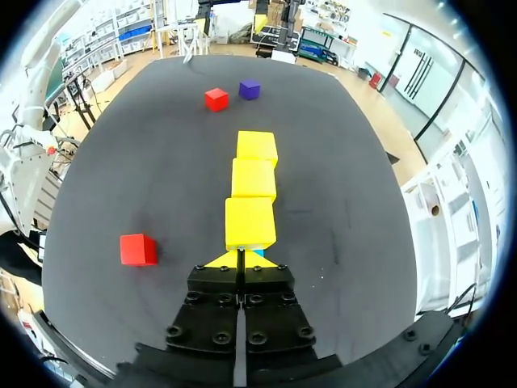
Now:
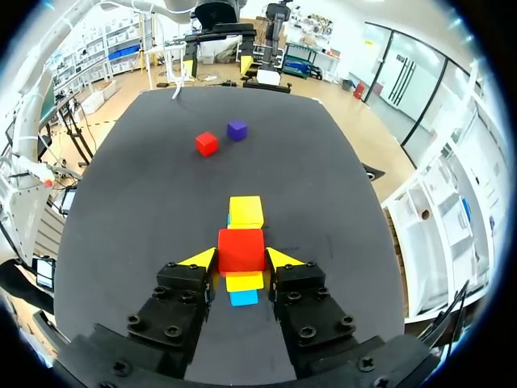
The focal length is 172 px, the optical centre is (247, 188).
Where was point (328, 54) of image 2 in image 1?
[345, 41]
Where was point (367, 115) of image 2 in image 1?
[383, 105]
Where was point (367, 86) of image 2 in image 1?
[383, 77]
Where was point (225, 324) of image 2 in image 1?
hidden
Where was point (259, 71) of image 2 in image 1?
[274, 52]
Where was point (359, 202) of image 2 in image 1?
[376, 174]
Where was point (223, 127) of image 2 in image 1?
[235, 87]
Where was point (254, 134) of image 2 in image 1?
[266, 96]
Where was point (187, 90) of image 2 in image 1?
[198, 58]
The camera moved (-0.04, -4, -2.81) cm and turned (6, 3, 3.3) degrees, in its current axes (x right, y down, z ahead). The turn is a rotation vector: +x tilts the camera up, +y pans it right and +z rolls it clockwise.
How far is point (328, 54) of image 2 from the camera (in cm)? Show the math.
Same point in image 1: (345, 41)
Lens distortion: too large to triangulate
Depth by eye ≈ 273.1 cm
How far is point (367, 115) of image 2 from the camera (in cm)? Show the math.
Same point in image 1: (383, 105)
Lens distortion: too large to triangulate
Depth by eye ≈ 247.9 cm
